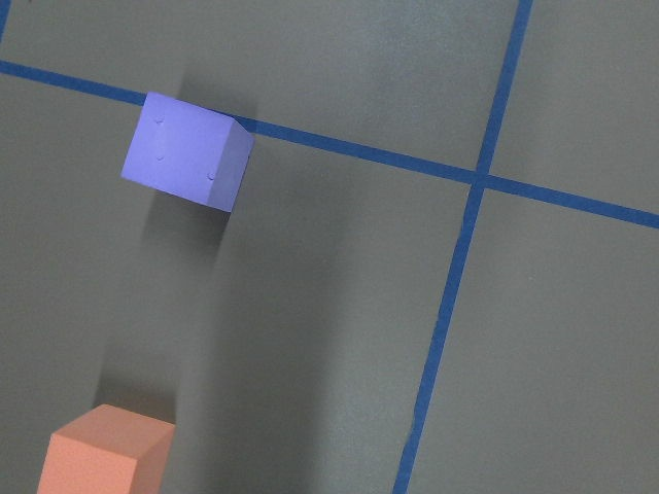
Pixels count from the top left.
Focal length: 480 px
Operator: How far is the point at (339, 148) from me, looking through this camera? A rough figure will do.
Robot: 14 inches.
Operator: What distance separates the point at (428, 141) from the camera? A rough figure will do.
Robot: 14 inches.
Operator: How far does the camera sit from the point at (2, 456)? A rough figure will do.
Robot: 15 inches.
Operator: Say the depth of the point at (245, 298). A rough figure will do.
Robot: 14 inches.
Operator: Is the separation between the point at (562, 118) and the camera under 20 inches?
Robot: Yes.
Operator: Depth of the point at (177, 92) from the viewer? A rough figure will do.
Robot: 15 inches.
